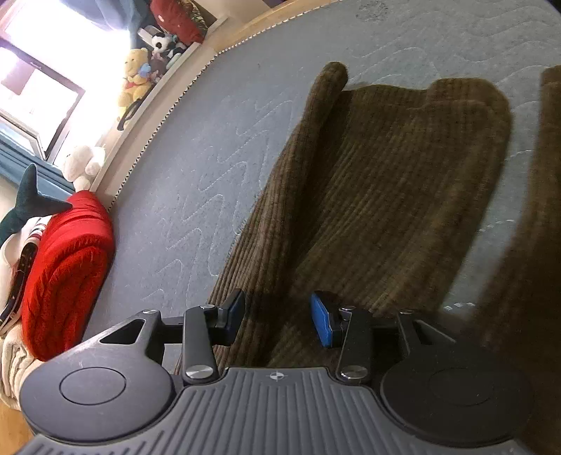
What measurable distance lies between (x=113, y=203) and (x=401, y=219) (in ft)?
4.066

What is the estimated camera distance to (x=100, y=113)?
142.0cm

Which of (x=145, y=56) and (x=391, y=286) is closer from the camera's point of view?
(x=391, y=286)

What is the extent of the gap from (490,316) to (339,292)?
8.0 centimetres

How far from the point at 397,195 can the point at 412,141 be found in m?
0.046

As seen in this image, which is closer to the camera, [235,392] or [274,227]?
[235,392]

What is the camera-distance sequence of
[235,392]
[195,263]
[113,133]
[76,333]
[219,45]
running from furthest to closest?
[113,133]
[219,45]
[76,333]
[195,263]
[235,392]

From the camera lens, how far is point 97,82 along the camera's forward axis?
4.267 feet

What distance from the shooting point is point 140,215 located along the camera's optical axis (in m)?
0.591

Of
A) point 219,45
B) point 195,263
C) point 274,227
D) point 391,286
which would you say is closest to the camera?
point 391,286

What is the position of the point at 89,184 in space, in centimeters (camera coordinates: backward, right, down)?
(-97.7, -88.0, -24.0)

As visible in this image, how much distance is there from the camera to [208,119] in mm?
530

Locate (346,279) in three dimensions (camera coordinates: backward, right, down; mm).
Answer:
(-133, 36, 23)

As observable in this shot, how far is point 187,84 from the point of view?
0.992 meters

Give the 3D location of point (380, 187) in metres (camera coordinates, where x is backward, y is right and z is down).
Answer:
(-0.153, 0.064, -0.030)

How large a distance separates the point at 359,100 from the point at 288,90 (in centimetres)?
17.1

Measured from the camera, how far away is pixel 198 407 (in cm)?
4.5

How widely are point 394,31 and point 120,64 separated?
4.312 feet

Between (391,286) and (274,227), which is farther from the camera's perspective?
(274,227)

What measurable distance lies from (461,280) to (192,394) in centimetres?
12.5

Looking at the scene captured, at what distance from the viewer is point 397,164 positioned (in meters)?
0.156

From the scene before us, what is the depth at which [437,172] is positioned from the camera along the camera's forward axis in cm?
13.5

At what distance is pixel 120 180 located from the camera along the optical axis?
1.021m
